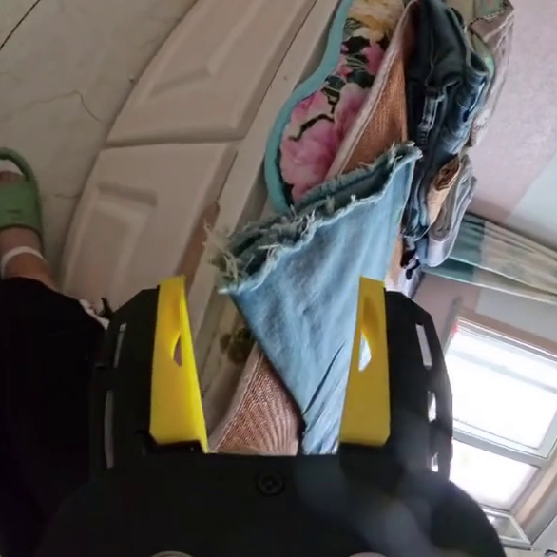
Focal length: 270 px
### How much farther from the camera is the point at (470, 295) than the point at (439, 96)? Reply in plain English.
The point at (470, 295) is more remote from the camera than the point at (439, 96) by 2767 mm.

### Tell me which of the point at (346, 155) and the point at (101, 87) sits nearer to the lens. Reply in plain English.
Checking the point at (346, 155) against the point at (101, 87), the one with less depth is the point at (346, 155).

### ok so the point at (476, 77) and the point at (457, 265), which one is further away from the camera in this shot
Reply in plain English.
Of the point at (476, 77) and the point at (457, 265), the camera is farther from the point at (457, 265).

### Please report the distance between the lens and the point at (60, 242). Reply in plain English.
From the viewpoint of this photo, the point at (60, 242) is 729 mm away.

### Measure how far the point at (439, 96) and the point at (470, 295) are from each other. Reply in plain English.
Straight-line distance, the point at (439, 96) to the point at (470, 295): 3676 mm.

